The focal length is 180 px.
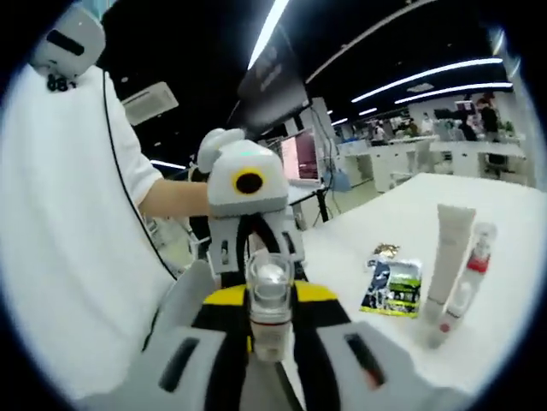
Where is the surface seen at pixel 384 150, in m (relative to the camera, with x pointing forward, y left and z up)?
(2.557, -1.935, 0.936)

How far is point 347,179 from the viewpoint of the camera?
135.02 inches

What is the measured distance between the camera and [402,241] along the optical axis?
1.260ft

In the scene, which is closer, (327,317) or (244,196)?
(327,317)

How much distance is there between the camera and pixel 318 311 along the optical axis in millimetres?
80

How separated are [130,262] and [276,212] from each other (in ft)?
0.632

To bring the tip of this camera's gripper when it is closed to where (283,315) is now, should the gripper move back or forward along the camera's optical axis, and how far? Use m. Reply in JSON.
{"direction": "back", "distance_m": 0.028}

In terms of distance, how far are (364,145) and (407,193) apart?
2989 mm

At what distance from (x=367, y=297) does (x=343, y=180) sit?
352.1 cm

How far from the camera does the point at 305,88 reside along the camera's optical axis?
0.463 meters

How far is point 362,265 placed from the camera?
14.62 inches

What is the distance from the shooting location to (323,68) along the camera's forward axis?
273.9cm

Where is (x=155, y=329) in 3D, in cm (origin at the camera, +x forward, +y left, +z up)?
(14.5, 14.4, -15.3)

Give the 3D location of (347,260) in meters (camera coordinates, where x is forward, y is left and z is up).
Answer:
(0.414, -0.193, -0.143)

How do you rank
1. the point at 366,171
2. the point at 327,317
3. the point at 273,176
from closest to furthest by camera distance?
the point at 327,317 → the point at 273,176 → the point at 366,171

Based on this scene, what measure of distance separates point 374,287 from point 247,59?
10.180 ft

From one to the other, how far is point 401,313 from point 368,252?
0.727 feet

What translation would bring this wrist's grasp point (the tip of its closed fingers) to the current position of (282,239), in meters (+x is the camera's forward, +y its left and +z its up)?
(0.036, 0.002, 0.023)

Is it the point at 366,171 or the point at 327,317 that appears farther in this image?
the point at 366,171

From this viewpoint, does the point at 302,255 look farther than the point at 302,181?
No

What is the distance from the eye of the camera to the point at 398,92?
3.397 m

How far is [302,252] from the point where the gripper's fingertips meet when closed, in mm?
34

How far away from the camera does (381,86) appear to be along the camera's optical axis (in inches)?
131.37

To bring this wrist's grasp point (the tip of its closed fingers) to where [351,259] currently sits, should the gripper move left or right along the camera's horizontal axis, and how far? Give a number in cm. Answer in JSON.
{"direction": "right", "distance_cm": 19.2}

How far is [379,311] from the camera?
23.1 cm

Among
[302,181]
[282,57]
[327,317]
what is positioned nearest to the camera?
[327,317]

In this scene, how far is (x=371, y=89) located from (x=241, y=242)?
5.461 m
